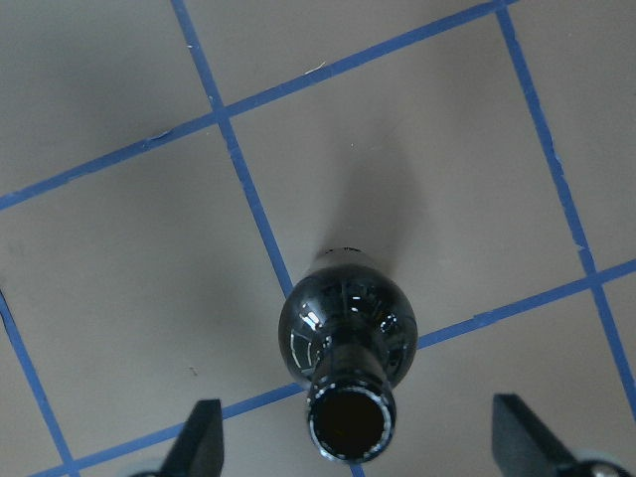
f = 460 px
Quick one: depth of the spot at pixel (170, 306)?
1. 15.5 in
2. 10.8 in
1.
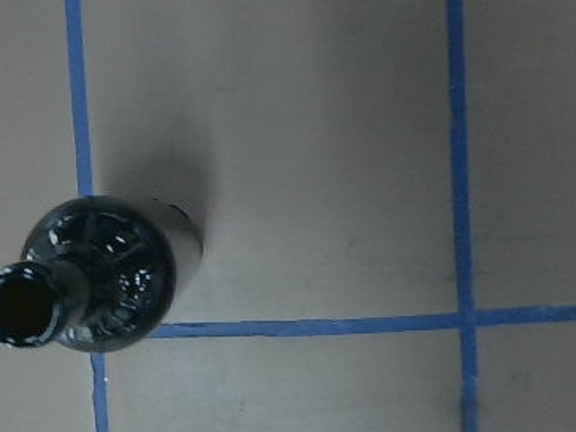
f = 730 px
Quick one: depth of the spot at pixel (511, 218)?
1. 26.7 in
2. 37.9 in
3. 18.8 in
3.
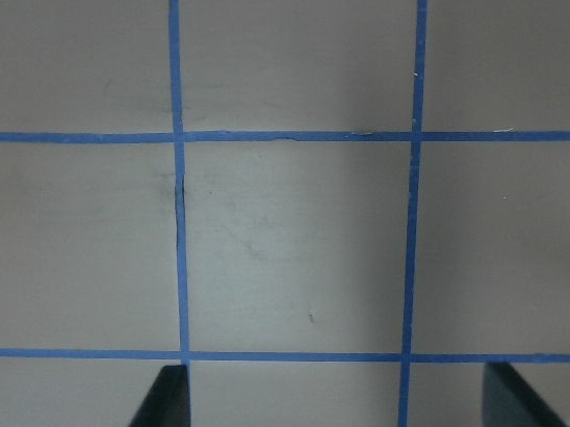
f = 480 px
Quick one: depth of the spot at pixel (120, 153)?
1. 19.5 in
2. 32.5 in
1.
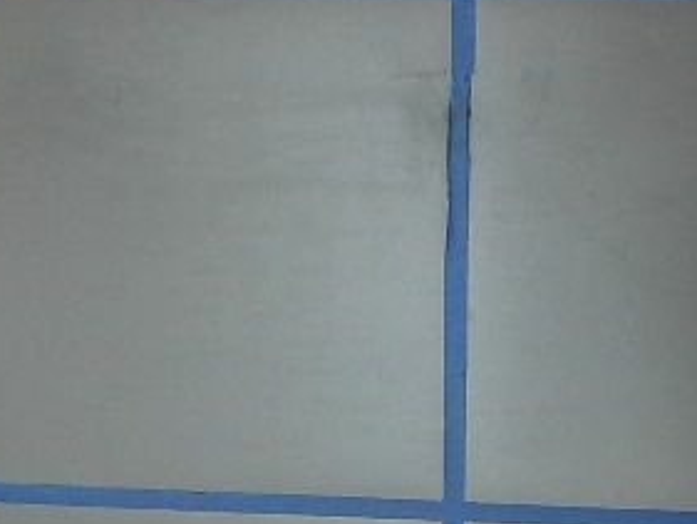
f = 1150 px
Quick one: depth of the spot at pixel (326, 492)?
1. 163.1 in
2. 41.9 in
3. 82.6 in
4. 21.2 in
4.
